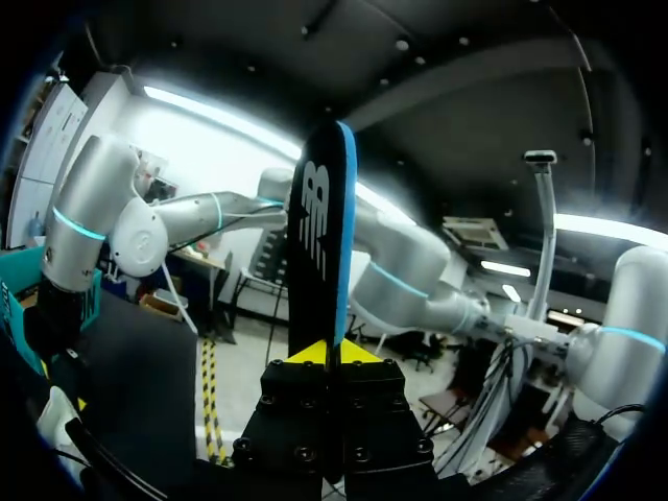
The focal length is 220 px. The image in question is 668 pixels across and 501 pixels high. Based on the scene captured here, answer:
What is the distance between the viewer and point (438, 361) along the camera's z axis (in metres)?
4.26

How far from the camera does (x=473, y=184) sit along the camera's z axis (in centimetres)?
296.2

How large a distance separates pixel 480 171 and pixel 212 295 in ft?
13.09

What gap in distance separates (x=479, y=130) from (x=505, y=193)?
1281 mm

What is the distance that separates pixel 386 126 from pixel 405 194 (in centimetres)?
130.1

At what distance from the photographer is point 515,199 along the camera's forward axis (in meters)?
2.61

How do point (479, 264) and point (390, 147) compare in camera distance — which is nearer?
point (390, 147)

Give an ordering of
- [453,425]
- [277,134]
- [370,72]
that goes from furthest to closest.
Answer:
[277,134] > [370,72] > [453,425]

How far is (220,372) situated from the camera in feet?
5.05

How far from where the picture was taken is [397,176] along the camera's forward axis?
3512 mm

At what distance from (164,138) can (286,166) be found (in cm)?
199.8

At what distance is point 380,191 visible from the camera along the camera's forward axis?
340.8 centimetres

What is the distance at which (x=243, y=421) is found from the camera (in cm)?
109.8

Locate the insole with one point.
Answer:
(321, 231)

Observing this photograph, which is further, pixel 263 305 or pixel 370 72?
pixel 263 305

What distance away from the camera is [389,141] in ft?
9.85

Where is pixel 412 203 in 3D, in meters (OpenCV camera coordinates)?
(1.404, -0.953, 3.734)

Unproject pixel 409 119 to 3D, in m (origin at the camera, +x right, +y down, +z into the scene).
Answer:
(0.997, -1.822, 2.420)
